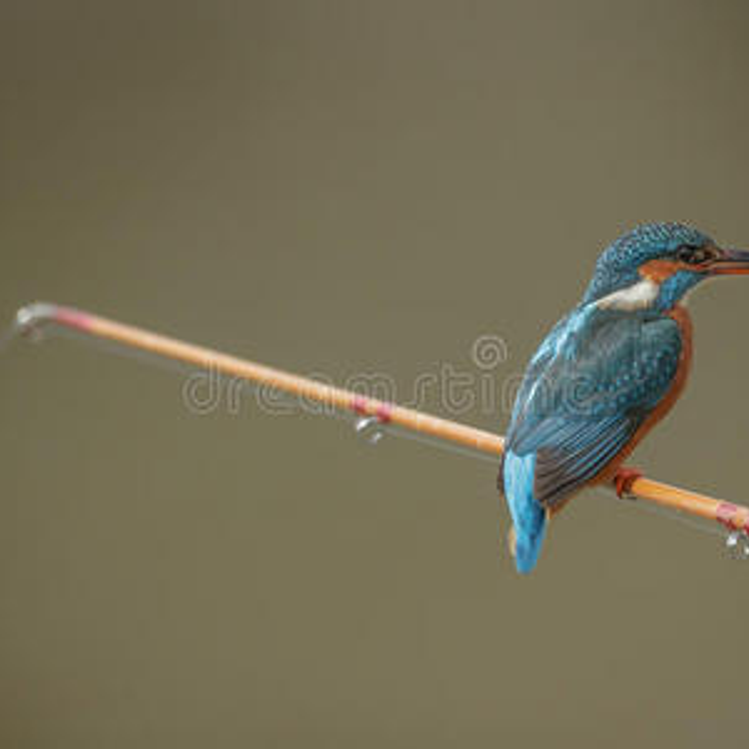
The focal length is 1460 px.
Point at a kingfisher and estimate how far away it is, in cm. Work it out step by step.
Position in the image: (607, 373)
Edge pixels: (510, 550), (700, 233)
Apparent span = √((700 − 510)² + (550 − 233)²) = 370 px
Real span ≈ 13.3 cm
Distance from the camera = focal length × real span / apparent span = 1460 × 13.3 / 370 = 52.5 cm
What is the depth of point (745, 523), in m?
0.451
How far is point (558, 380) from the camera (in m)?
0.531
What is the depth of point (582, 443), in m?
0.516
